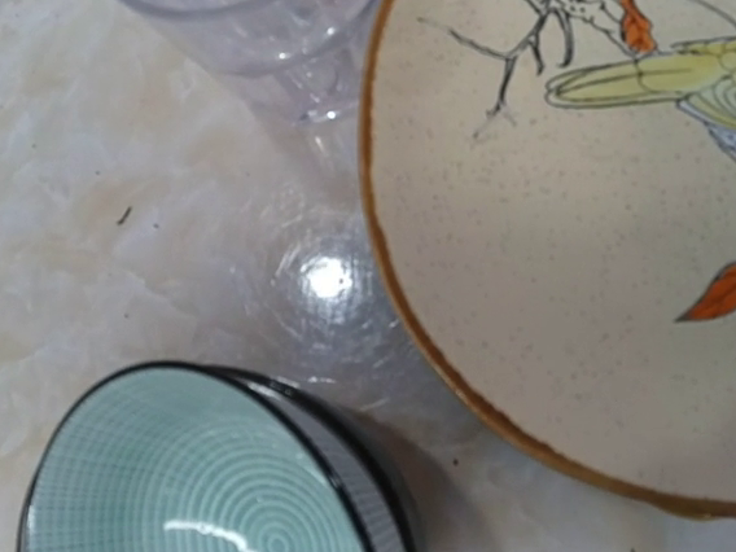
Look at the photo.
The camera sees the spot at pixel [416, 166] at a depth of 0.167 m.
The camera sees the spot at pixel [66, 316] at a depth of 0.241 m.
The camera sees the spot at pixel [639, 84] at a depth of 0.166 m.
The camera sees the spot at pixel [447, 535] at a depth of 0.203 m.
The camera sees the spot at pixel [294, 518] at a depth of 0.178 m.
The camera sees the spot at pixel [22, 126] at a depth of 0.262 m.
